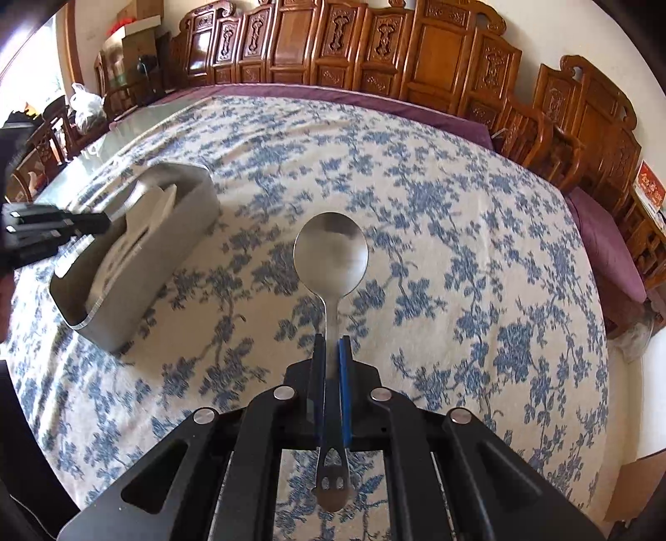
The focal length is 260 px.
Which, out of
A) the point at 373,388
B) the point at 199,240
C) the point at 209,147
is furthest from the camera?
the point at 209,147

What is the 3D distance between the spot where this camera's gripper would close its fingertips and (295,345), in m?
0.067

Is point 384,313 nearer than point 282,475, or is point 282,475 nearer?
point 282,475

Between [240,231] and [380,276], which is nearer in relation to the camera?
[380,276]

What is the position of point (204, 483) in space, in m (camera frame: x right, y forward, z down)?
(-0.033, 0.045, 0.053)

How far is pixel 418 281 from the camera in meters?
0.227

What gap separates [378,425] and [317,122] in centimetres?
48.2

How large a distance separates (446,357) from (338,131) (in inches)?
15.45

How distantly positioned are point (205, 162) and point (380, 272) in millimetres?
309

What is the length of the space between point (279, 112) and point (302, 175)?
10.49 inches

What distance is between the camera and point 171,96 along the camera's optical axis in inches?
41.29

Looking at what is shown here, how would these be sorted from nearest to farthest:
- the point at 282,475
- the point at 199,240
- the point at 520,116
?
the point at 282,475
the point at 199,240
the point at 520,116

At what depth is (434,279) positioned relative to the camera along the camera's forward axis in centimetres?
23.0

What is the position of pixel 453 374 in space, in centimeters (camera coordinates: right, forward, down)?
(9.8, 17.9, 7.5)

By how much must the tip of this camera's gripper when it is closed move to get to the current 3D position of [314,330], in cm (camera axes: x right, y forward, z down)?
(-1.4, 6.8, 0.2)

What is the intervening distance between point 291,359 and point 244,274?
90 millimetres

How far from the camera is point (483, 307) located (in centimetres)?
21.4

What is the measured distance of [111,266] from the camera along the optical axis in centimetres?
19.6

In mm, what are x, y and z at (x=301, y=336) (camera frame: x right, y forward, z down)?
(-23, 194, 43)

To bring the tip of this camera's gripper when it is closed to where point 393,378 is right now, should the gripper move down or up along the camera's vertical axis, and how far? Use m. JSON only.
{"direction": "down", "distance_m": 0.036}

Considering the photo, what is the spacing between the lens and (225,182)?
29.8cm

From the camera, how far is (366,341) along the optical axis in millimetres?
193

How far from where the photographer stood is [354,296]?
216 millimetres

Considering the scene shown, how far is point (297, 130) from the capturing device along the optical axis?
0.390m

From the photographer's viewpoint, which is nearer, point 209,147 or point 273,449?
point 273,449

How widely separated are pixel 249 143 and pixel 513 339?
447 millimetres

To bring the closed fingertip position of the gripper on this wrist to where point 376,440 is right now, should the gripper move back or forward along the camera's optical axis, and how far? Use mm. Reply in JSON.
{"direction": "back", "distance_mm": 63}
